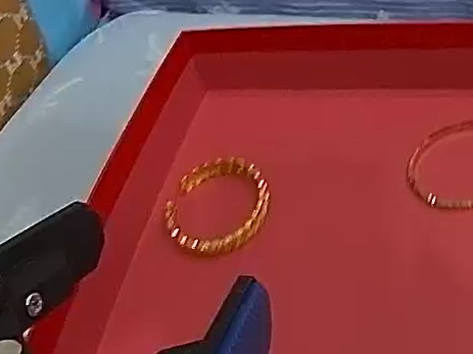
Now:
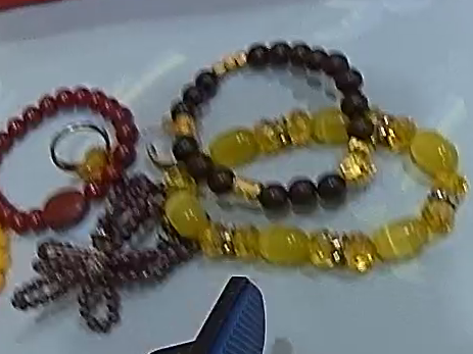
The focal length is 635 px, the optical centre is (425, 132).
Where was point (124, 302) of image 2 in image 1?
out of view
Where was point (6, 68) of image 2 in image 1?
out of view
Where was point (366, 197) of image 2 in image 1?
out of view
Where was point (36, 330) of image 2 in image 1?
out of view
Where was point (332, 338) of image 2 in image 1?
out of view
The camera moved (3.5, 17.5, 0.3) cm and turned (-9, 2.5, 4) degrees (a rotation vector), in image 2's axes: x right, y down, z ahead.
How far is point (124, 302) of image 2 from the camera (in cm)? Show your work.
In image 1: out of view, so can't triangulate
Depth by eye ≈ 16.2 cm
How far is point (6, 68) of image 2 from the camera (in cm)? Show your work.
In image 1: out of view, so can't triangulate
Depth by eye ≈ 22.2 cm
